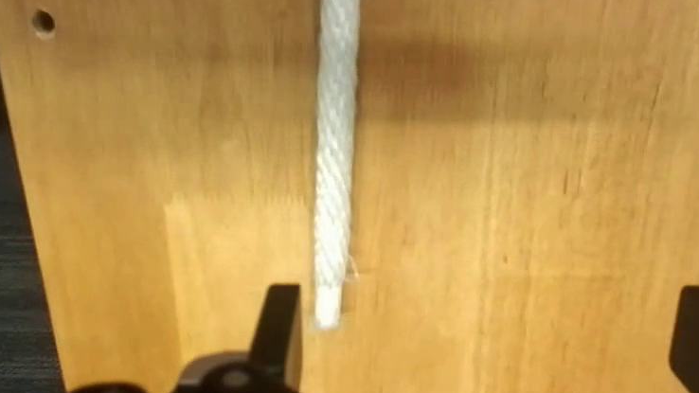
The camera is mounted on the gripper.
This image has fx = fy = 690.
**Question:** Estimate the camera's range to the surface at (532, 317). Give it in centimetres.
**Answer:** 35.7 cm

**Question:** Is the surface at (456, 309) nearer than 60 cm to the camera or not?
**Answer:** yes

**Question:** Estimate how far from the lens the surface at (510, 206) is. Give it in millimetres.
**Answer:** 333 mm

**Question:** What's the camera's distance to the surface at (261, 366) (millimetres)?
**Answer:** 120 mm

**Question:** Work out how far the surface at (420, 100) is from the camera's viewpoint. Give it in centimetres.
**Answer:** 31.4 cm

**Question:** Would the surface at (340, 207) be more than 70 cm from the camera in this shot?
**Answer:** no

